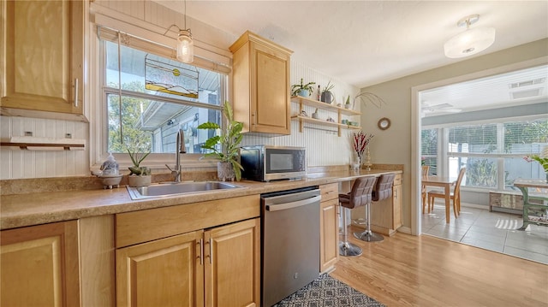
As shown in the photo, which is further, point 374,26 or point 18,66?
point 374,26

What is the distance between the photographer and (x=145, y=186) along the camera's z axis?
147 cm

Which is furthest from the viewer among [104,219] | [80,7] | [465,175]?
[465,175]

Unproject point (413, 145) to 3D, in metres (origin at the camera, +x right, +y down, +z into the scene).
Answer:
(2.10, -0.12, 3.08)

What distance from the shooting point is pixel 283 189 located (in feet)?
5.32

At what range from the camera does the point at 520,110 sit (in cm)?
433

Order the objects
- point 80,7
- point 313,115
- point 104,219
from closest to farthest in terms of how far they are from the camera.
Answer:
point 104,219
point 80,7
point 313,115

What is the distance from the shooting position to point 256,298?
56.7 inches

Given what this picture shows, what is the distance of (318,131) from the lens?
308 centimetres

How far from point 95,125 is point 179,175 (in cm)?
66

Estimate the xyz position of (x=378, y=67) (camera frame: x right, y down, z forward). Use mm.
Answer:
(1495, -1243, 2943)

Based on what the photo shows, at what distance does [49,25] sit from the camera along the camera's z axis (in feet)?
3.52

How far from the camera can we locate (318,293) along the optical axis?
1.74 meters

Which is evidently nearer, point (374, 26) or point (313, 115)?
point (374, 26)

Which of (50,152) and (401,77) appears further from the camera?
(401,77)

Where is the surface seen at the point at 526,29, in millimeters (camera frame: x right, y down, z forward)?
(2534, -1248, 2059)

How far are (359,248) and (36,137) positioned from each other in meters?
3.12

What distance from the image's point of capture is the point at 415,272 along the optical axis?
205cm

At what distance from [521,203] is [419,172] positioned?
2.90 meters

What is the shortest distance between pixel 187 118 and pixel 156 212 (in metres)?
1.15

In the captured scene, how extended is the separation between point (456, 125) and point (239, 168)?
5.84 metres

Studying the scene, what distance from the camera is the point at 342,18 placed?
1905mm

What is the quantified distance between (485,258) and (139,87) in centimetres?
395
